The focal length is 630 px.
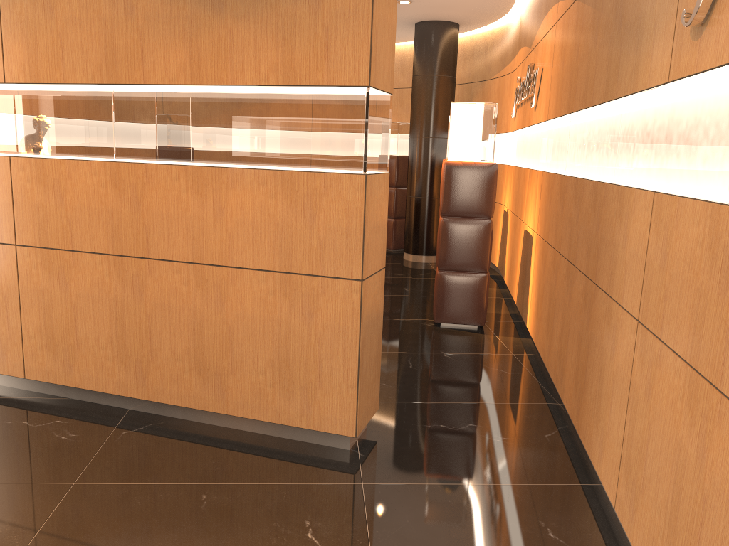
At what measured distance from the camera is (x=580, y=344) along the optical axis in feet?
11.4

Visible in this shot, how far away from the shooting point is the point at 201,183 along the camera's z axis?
10.7 ft

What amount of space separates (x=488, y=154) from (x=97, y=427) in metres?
3.74

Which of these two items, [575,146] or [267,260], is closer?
[267,260]

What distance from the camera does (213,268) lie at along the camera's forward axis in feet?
11.0

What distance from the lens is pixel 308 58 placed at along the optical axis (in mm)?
2985

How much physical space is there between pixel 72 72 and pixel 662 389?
3230 millimetres

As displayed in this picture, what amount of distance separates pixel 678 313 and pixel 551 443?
1.62m

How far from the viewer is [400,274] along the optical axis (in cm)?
819

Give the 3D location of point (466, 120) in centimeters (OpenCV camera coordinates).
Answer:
(88, -131, 543)

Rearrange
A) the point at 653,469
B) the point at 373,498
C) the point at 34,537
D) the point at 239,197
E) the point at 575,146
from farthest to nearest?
the point at 575,146
the point at 239,197
the point at 373,498
the point at 34,537
the point at 653,469

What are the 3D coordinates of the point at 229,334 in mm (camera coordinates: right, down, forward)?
(-722, 329, 3377)

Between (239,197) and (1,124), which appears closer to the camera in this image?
(239,197)

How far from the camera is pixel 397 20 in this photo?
8568 mm

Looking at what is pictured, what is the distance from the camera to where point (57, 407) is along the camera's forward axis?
373cm

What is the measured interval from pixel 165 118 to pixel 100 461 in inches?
69.5

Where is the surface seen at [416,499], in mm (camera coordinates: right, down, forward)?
(236, 1038, 2890)

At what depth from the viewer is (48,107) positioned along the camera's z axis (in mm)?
3489

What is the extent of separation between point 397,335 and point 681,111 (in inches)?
139

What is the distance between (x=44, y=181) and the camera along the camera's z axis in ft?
11.7

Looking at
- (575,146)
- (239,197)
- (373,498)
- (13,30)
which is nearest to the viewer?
(373,498)

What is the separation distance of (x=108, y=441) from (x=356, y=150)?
200 cm

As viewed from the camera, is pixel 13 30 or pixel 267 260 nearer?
pixel 267 260
